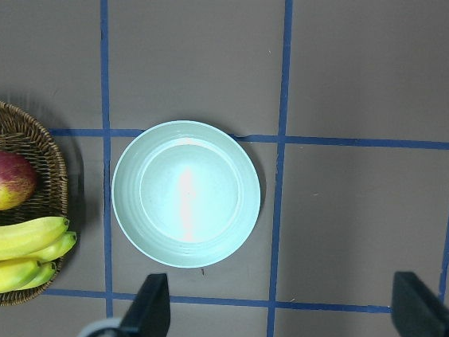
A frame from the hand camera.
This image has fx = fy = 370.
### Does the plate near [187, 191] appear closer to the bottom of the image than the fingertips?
no

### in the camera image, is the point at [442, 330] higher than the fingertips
no

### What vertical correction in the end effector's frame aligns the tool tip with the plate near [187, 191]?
down 37mm

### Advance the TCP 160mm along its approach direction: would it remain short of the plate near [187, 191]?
yes

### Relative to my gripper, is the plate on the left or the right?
left

